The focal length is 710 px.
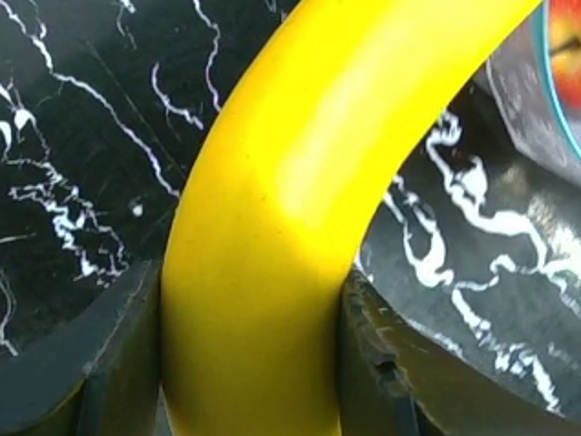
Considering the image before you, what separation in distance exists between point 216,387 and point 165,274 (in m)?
0.023

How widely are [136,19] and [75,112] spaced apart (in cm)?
5.7

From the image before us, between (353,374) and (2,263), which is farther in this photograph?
(2,263)

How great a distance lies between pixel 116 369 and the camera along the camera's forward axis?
0.302 ft

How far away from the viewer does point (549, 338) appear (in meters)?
0.368

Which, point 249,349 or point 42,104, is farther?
point 42,104

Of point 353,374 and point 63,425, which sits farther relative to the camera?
point 353,374

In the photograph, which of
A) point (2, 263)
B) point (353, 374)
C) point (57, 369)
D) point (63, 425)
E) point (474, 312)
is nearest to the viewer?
point (63, 425)

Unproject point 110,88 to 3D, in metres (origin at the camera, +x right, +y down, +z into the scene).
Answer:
(-0.091, -0.065, 0.353)

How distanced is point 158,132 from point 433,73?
0.818 feet

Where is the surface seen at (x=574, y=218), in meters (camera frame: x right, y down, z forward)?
(0.147, 0.000, 0.375)

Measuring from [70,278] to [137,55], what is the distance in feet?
0.382

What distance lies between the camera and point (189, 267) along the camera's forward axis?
12.5cm

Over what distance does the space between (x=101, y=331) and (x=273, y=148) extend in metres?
0.040

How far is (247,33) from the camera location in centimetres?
36.4

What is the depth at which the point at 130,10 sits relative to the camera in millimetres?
358

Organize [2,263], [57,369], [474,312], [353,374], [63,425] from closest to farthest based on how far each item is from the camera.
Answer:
[63,425], [57,369], [353,374], [2,263], [474,312]

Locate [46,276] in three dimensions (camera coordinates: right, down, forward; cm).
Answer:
(-11.8, 2.8, 34.1)

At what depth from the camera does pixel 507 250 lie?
36.9cm

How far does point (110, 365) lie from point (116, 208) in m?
0.266

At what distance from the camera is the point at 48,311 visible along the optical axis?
0.339m

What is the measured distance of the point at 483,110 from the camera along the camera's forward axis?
37.4cm

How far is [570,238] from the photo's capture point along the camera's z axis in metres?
0.374
